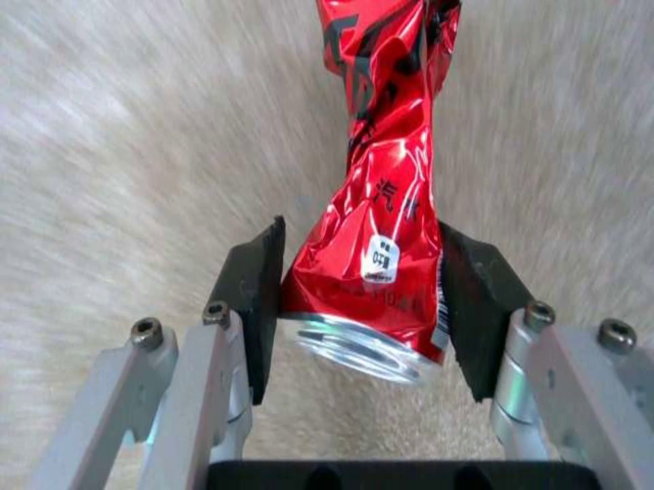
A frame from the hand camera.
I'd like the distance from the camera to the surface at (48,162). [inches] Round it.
8 inches.
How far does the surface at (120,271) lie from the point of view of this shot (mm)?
210 millimeters.
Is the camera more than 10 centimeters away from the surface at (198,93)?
Yes.
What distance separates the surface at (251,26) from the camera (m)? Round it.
0.22 meters.
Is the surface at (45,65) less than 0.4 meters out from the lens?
Yes.
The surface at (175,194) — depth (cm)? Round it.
21 centimeters.
